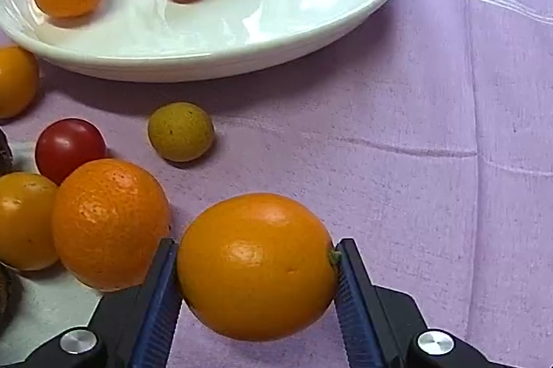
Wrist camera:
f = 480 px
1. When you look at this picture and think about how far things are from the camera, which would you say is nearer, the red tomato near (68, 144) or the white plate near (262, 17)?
the red tomato
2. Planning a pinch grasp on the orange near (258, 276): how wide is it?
4 cm
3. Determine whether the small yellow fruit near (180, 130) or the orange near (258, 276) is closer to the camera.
the orange
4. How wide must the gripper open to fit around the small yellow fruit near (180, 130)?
3 cm
